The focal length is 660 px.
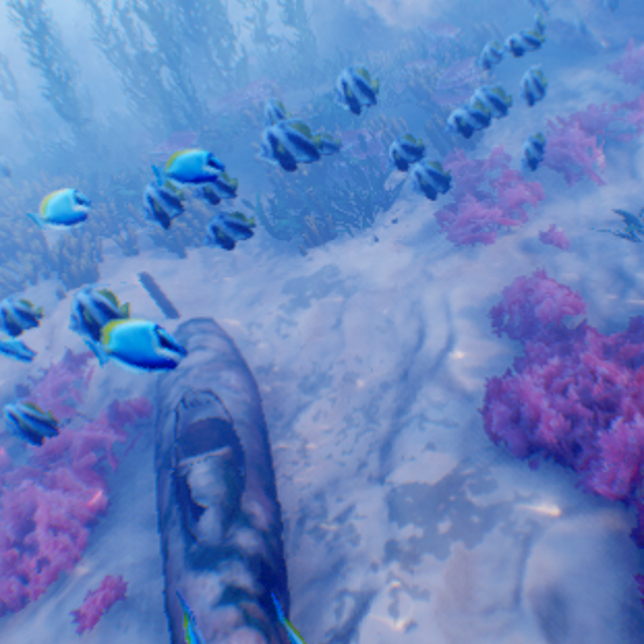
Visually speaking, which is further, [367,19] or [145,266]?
[367,19]

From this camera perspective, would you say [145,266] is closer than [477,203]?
No

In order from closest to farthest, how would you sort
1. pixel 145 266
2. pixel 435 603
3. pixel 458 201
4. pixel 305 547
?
1. pixel 435 603
2. pixel 305 547
3. pixel 458 201
4. pixel 145 266

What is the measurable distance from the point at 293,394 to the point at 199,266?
4.58 meters

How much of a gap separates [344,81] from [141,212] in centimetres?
831

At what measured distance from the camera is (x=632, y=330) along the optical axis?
761cm

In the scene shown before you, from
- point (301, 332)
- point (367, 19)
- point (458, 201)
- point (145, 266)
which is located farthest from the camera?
point (367, 19)

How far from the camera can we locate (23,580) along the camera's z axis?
7471mm

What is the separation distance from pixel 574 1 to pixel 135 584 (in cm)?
1359

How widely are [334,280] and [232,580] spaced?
6.09 m

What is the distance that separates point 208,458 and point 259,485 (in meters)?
0.72

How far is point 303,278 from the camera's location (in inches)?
450

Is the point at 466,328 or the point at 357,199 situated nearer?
the point at 466,328

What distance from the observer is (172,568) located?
6127mm

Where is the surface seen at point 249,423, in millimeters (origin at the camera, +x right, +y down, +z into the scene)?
(-811, 1106, 8075)

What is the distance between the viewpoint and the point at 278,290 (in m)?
11.3

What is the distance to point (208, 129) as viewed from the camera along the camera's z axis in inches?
611

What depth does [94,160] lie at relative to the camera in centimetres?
1721

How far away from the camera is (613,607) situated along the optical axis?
492 cm

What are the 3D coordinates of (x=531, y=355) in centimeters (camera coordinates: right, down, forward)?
(232, 32, 729)

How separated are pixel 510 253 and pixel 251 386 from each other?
4.32 meters

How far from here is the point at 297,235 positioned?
41.8ft

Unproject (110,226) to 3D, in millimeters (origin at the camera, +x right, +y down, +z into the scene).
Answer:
(-4363, -2085, 14036)
